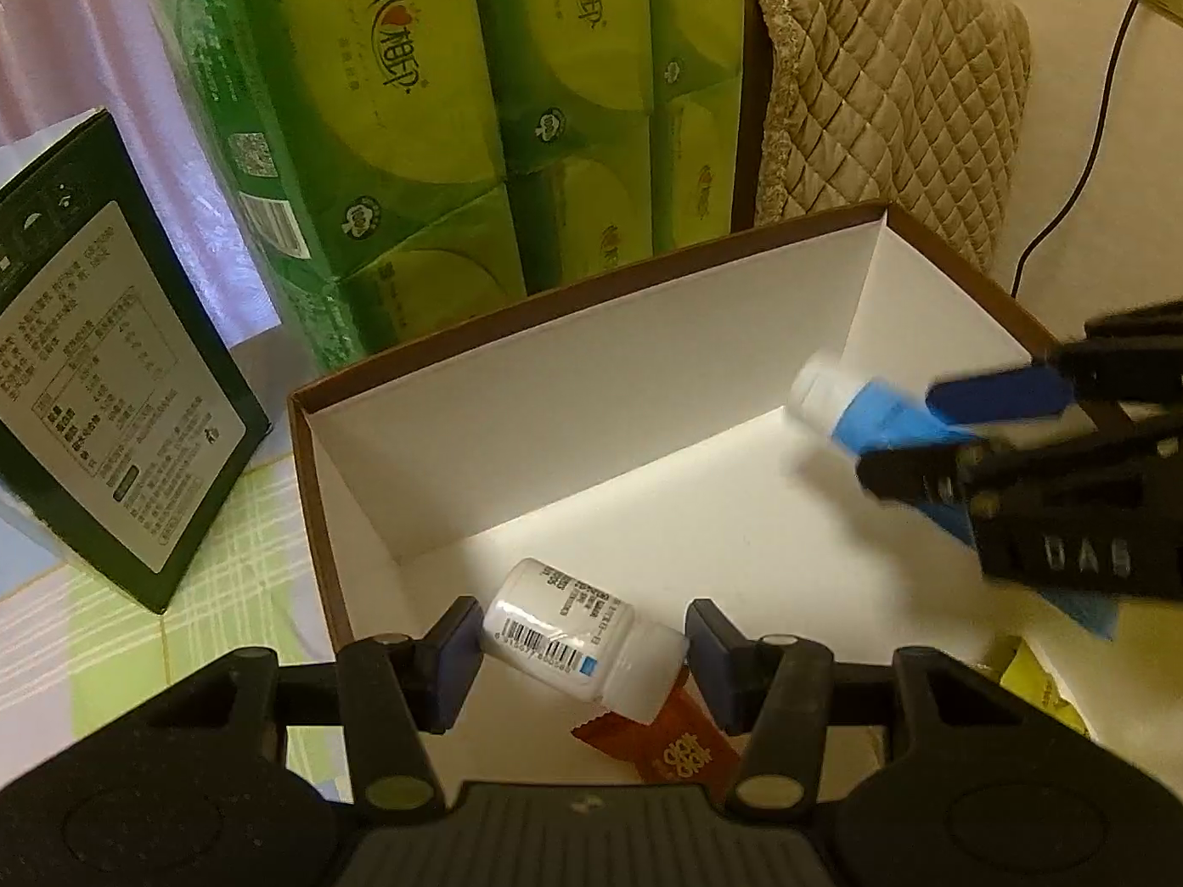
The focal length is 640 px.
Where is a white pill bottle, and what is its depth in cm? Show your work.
Pixel: (576, 642)
Endpoints: (494, 599), (672, 684)
Size in pixels = √((672 - 494)² + (684 - 599)²) = 197 px
True size ≈ 4.6 cm
Distance = focal length × true size / size in pixels = 640 × 4.6 / 197 = 14.9 cm
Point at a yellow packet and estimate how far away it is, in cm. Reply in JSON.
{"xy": [1034, 683], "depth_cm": 20.6}
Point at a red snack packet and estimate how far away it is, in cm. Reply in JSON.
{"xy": [669, 749], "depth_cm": 20.2}
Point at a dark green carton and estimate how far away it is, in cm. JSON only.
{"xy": [83, 362], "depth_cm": 18.9}
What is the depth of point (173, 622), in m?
0.257
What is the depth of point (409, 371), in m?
0.191
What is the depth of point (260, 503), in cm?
29.7
